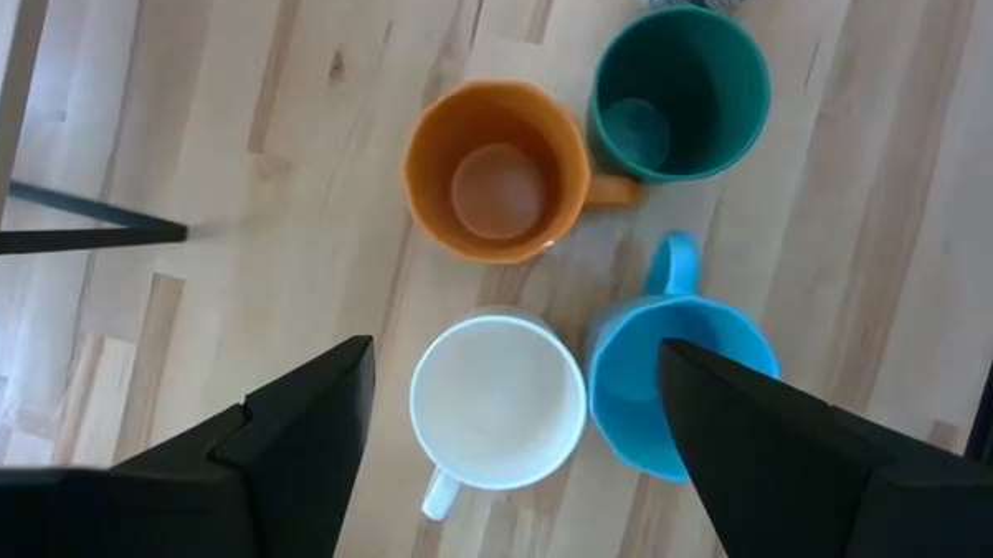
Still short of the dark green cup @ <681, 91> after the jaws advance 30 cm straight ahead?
nope
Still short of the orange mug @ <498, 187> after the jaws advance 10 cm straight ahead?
yep
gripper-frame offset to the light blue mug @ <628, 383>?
9.1 cm right, 13.1 cm down, 19.8 cm forward
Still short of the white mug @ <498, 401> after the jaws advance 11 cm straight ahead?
yep
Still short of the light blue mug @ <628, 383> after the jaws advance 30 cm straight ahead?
nope
